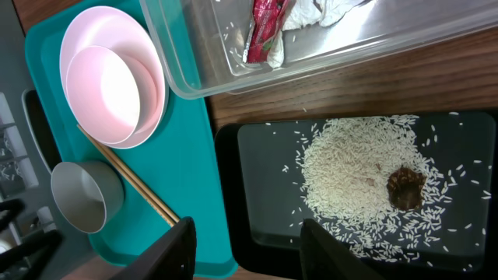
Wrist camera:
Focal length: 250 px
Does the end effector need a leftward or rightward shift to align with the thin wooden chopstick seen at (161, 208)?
left
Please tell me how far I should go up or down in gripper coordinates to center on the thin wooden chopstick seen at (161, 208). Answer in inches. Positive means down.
7.2
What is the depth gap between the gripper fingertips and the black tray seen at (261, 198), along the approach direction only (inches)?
7.4
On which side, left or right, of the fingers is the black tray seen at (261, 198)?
right
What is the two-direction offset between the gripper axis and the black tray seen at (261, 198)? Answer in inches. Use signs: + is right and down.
0.7, 5.1
